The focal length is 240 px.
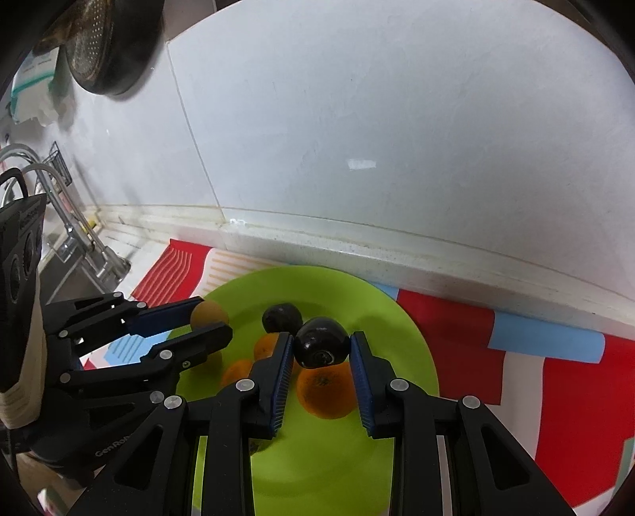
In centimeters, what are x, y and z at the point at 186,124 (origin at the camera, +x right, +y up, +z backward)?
(-12.2, 13.5, -16.7)

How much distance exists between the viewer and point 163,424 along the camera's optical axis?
5.3cm

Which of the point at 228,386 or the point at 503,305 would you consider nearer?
the point at 228,386

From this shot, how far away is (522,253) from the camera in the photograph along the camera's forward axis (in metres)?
0.138

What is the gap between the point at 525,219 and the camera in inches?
4.73

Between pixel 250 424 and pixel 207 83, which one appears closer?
pixel 250 424

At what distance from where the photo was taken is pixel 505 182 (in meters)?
0.112

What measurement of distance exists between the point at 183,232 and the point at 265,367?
259 millimetres

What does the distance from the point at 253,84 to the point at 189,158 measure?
4.48 inches

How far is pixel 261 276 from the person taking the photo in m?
0.218

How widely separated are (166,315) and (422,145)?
19.5 centimetres

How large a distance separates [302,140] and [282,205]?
6.7 cm

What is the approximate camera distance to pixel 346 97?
11.7 cm

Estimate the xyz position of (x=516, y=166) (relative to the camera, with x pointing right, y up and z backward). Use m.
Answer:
(0.117, 0.064, -0.101)

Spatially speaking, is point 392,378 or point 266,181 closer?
point 392,378

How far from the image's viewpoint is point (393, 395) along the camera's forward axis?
2.92 inches

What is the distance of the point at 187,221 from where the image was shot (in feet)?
0.875
